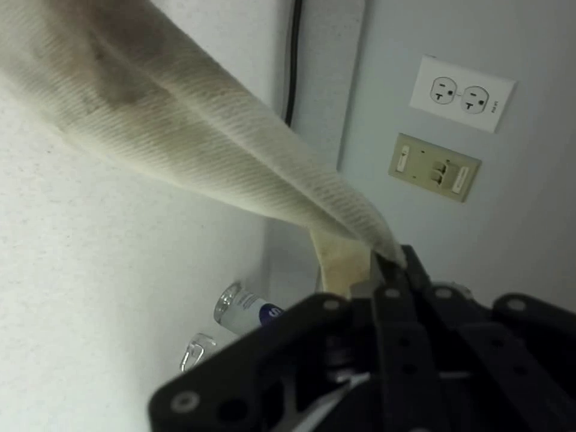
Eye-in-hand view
### Taking depth into account, what's the distance between pixel (188,266) and pixel (423,378) in centimeters?
57.5

### Find the distance between pixel (52,313) and the camera. In centimeters, please.
43.9

### Between pixel (188,266) and pixel (423,378), which is further from where the shot was taken?
pixel (188,266)

### State how much farther from the camera pixel (407,208) is than pixel (516,68). In centimeters, please.
16.9

### Compute the depth of pixel (245,229) in camera coordinates. In centimeters, please.
76.1

### Using depth, how far is pixel (245,229) from pixel (52,313) in centimeters?
36.4

### Give me the range from the camera to pixel (197,317). In centimeters, please.
72.3

### Tell me the distance between pixel (197,317) and pixel (407,208). In centimeters, please.
38.0

